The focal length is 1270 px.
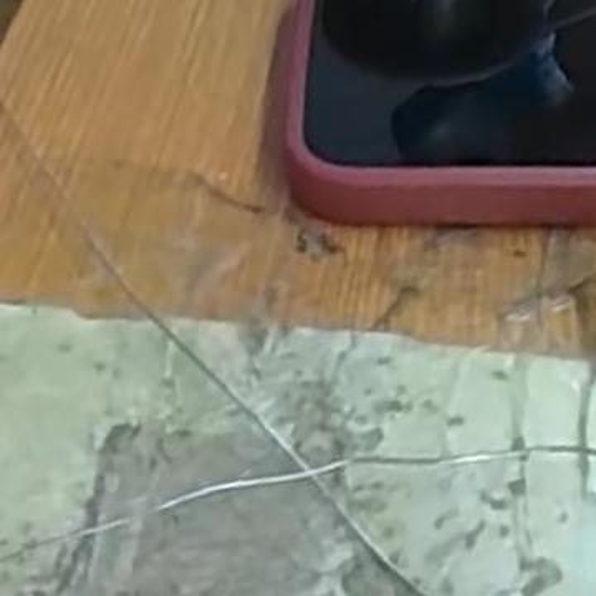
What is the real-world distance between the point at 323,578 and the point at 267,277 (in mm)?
67

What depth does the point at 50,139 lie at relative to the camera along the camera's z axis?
28.2cm

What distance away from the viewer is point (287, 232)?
258mm

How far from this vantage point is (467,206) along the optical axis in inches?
9.86

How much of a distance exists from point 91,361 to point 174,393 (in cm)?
1.8

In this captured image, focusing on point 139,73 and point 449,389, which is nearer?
point 449,389

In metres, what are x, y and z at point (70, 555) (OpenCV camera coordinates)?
(-0.037, 0.042, 0.210)

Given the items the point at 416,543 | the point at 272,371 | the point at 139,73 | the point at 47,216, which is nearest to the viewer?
the point at 416,543

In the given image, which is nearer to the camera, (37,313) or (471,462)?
(471,462)

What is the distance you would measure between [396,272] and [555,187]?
35mm

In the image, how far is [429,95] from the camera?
1.161 feet

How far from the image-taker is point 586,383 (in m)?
0.227

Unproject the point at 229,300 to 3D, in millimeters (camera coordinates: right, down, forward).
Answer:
(-13, 0, 247)

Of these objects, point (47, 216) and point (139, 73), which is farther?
point (139, 73)

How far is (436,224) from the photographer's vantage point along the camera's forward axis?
0.255m

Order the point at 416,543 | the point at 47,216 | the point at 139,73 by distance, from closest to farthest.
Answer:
the point at 416,543 → the point at 47,216 → the point at 139,73

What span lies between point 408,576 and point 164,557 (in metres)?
0.039

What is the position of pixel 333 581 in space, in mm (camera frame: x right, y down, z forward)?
(6, 45, 204)

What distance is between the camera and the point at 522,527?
209 mm

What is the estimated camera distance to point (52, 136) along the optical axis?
0.926 ft

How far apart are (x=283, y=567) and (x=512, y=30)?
17.9 centimetres

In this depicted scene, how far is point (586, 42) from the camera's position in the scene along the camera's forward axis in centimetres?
33.5

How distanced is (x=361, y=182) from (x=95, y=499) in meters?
0.080
